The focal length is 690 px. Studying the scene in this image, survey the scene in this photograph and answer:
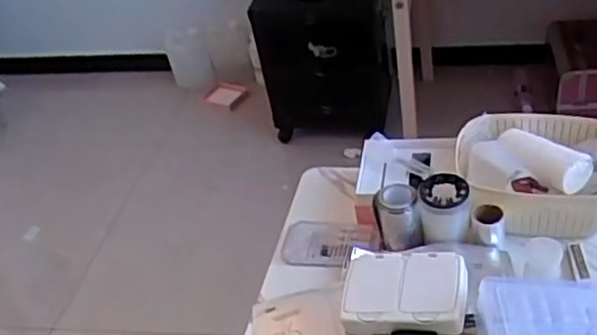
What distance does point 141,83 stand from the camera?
2751 millimetres

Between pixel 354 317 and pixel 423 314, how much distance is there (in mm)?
79

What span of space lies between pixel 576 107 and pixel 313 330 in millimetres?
1535

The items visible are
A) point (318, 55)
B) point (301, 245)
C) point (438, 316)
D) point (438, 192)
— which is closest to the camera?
point (438, 316)

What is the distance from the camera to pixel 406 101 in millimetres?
2395

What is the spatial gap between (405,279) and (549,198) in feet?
0.653

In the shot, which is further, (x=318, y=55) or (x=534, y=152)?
(x=318, y=55)

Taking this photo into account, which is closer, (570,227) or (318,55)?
(570,227)

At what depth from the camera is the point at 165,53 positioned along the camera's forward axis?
2.745 m

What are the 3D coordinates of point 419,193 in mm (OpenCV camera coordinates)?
(149, 32, 824)

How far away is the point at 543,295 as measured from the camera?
70.5 cm

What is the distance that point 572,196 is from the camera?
2.572 feet

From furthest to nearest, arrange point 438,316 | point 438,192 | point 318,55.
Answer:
point 318,55 → point 438,192 → point 438,316

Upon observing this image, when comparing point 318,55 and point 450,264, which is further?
point 318,55

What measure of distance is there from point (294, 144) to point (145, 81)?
0.736 m

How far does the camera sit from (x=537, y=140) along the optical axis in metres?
0.890

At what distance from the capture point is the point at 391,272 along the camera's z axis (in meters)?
0.775

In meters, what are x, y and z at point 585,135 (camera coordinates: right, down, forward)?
(0.376, -0.043, 0.862)

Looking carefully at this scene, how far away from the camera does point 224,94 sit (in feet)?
8.522

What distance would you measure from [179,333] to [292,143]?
2.668 feet

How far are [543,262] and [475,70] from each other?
1.735m

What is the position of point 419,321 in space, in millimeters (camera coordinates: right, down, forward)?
(133, 169, 735)

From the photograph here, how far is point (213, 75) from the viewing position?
2662mm
